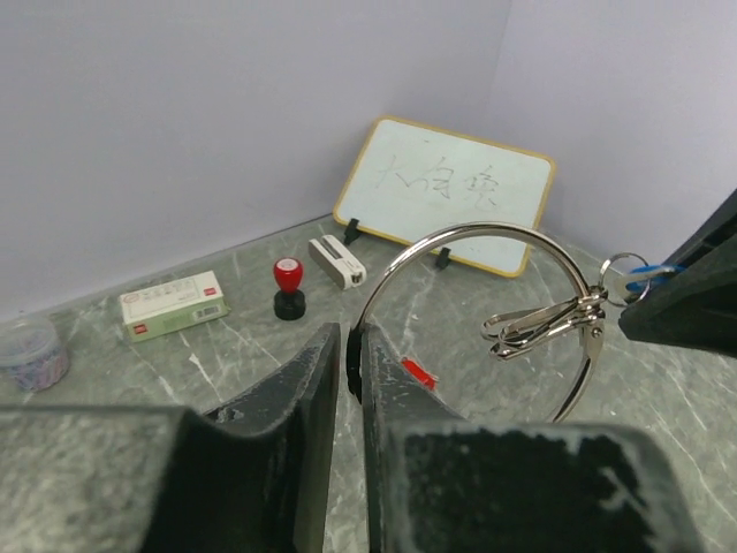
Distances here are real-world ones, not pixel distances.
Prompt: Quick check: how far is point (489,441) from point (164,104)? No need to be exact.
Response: Straight line: 60 centimeters.

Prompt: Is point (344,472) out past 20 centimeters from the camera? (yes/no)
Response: Yes.

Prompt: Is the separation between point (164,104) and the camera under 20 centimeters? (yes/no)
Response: No.

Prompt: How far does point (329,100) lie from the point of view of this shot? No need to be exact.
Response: Its depth is about 67 centimeters.

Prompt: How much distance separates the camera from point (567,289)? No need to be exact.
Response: I'd say 66 centimeters.

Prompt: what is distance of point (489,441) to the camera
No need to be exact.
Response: The camera is 4 centimeters from point (489,441).

